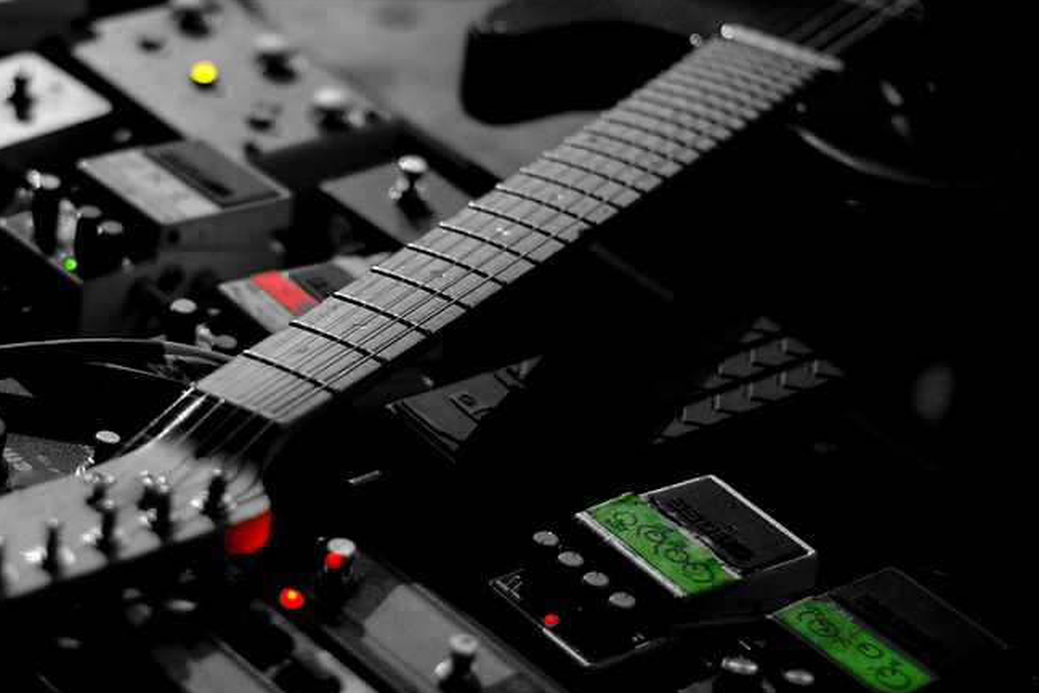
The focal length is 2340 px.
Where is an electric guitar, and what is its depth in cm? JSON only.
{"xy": [327, 355], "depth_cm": 89.8}
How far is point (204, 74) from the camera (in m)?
1.18
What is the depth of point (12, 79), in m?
1.12
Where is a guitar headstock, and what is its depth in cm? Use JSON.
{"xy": [64, 538], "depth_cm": 79.4}
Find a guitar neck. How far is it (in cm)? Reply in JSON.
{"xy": [513, 225], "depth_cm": 99.6}
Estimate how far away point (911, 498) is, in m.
1.00
